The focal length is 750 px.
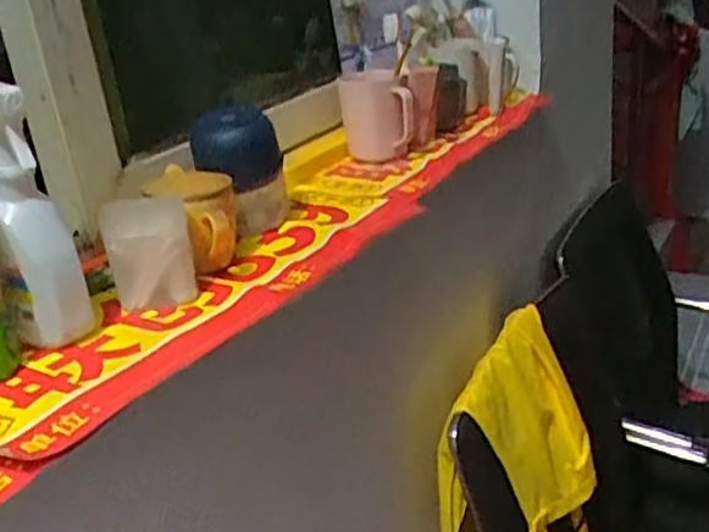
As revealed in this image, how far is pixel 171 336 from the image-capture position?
0.558m

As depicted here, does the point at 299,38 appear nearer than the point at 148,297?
No

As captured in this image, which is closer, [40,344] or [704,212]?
[40,344]

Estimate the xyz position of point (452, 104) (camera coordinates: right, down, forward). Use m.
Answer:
(0.120, -0.199, 0.924)

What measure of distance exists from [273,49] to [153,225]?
0.587 meters

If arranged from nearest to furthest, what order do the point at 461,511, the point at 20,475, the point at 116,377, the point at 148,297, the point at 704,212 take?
the point at 20,475
the point at 116,377
the point at 148,297
the point at 461,511
the point at 704,212

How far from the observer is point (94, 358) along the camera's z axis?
53.6 centimetres

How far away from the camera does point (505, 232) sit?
1398mm

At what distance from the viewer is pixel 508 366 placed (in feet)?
3.081

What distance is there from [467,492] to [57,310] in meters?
0.522

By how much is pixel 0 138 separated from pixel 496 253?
3.587 feet

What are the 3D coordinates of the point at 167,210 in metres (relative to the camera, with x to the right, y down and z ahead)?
(-0.147, -0.044, 0.587)

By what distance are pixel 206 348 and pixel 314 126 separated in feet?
1.405

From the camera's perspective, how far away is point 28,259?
52.8cm

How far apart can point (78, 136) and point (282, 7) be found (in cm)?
49.1

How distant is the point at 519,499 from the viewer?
0.917 meters

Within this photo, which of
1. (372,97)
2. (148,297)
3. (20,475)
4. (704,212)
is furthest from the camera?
(704,212)

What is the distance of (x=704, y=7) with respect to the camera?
5.553 ft

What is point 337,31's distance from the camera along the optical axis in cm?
91.7

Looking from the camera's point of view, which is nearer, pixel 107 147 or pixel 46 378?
pixel 46 378

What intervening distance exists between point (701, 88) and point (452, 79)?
1141 mm

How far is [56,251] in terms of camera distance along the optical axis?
0.536 m

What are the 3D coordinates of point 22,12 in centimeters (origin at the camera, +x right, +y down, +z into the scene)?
(-25.6, -19.6, 57.4)
